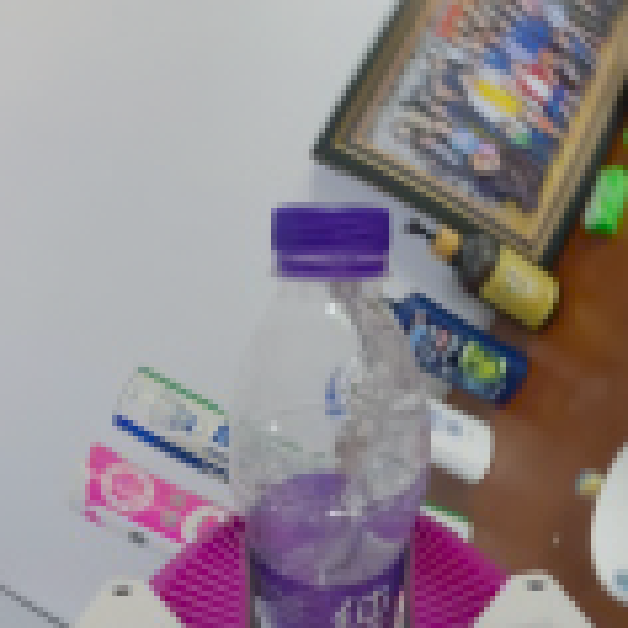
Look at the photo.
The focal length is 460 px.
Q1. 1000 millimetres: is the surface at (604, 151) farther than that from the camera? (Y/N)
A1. N.

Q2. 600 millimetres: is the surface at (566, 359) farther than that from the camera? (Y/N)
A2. N.

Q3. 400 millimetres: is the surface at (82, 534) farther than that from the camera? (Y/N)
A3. Y.

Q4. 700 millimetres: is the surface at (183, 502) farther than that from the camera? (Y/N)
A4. N.

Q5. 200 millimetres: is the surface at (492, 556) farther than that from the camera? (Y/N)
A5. Y.

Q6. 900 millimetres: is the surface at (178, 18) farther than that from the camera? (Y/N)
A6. N.

